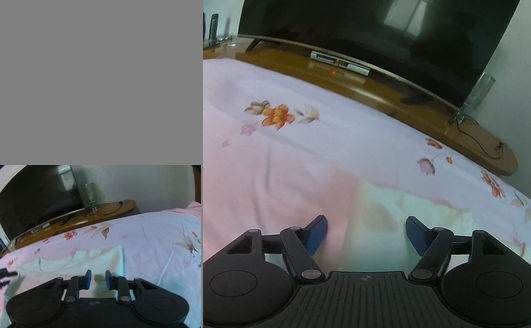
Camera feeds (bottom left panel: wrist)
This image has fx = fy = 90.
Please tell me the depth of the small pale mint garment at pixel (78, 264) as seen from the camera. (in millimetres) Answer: 239 millimetres
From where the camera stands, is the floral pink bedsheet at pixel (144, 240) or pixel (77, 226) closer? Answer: the floral pink bedsheet at pixel (144, 240)
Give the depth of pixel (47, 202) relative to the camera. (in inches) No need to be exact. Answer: 27 inches
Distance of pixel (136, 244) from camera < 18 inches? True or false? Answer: true
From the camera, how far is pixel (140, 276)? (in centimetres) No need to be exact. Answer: 17 centimetres
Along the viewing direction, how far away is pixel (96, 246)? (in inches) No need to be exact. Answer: 11 inches
